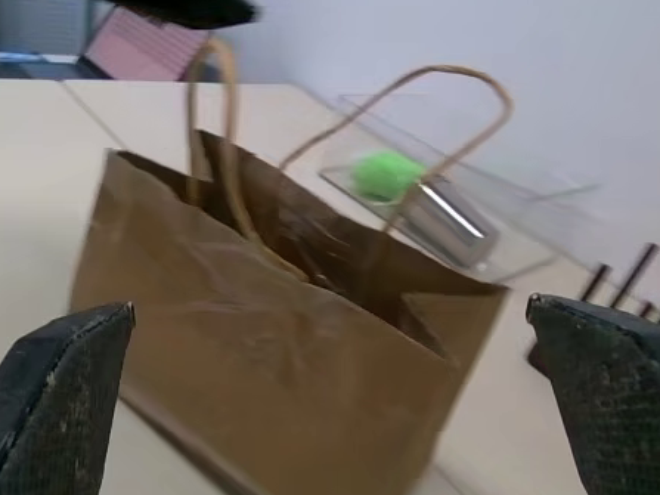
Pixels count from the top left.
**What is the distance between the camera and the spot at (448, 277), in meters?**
0.256 meters.

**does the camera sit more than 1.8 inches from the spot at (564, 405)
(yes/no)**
Yes.

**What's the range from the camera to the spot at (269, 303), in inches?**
9.4 inches.

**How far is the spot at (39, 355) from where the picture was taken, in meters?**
0.070 meters.

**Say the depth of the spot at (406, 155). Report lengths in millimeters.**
593 millimeters.

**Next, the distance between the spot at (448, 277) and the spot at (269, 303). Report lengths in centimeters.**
7.8 centimeters.

